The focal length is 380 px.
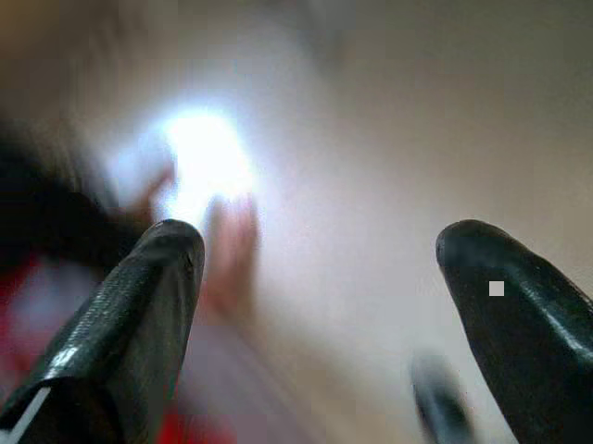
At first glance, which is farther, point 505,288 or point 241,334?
point 241,334

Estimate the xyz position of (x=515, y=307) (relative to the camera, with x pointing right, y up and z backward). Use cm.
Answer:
(4.0, -1.6, -7.0)

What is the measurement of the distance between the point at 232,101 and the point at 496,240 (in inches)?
36.20

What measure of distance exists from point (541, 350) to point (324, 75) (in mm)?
897

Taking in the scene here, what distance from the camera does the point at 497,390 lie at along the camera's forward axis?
77mm

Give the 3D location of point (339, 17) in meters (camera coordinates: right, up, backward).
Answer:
(0.097, 0.508, -0.935)

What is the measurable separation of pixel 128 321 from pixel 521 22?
1.03 metres

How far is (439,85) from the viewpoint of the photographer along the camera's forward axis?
2.672 ft

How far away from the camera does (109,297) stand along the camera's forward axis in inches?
2.51

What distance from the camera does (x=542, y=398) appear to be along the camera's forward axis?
2.50 inches

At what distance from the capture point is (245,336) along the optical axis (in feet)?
2.39

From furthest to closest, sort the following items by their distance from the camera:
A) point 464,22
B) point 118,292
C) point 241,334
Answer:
point 464,22, point 241,334, point 118,292

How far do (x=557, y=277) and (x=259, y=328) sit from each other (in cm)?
69.4

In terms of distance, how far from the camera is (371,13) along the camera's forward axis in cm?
91.5

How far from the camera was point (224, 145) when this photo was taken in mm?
889

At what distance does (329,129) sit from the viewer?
83.4cm

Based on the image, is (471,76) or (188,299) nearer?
(188,299)

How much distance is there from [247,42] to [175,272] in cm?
103.9

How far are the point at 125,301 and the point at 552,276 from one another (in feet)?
0.25

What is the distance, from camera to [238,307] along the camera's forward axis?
0.75 m

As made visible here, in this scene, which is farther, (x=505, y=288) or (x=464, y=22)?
(x=464, y=22)

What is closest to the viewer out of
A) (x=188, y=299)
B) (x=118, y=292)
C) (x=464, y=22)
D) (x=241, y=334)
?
(x=118, y=292)

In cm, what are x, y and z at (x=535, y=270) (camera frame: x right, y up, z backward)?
(4.4, -0.9, -7.1)
